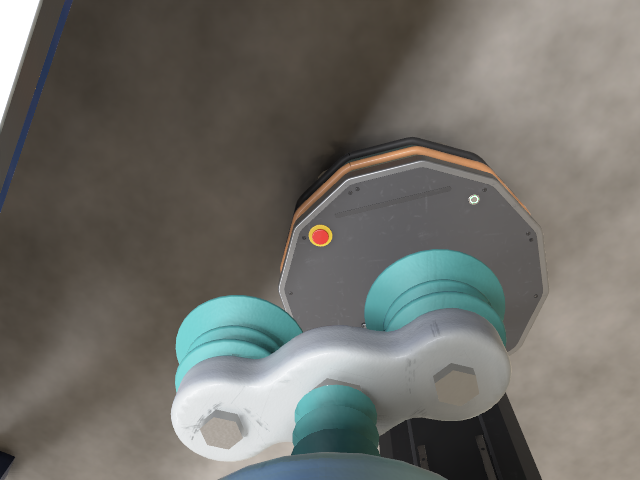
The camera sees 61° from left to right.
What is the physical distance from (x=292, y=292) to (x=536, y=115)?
2.225 feet

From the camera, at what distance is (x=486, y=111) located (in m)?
1.228

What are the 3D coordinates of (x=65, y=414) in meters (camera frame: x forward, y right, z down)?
(1.645, -0.770, 0.528)

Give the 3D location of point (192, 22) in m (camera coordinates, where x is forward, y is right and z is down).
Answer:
(1.167, -0.274, -0.467)

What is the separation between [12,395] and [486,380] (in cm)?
183.8

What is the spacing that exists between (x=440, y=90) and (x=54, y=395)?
1.382 m

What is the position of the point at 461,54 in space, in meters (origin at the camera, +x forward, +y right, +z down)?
(1.179, 0.307, -0.402)

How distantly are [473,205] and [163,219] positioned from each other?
2.481 feet

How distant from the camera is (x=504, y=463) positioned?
77.9cm

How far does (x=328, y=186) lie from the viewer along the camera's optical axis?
1.130 metres

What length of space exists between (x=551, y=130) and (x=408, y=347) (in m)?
1.277

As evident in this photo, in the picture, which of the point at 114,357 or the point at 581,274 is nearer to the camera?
the point at 581,274

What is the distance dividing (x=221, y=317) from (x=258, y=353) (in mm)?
15

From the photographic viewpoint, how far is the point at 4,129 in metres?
0.339

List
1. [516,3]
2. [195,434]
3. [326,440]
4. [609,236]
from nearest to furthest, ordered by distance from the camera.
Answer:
[326,440]
[195,434]
[516,3]
[609,236]

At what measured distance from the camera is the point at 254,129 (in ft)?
4.137

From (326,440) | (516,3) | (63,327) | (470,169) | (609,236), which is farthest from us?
(63,327)

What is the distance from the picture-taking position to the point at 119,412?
163.6 cm

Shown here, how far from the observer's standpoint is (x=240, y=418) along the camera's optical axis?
0.366 ft

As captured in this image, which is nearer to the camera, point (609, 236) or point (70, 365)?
point (609, 236)

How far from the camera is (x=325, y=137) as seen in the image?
4.147 ft

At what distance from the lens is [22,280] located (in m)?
1.450

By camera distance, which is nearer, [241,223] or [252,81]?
[252,81]
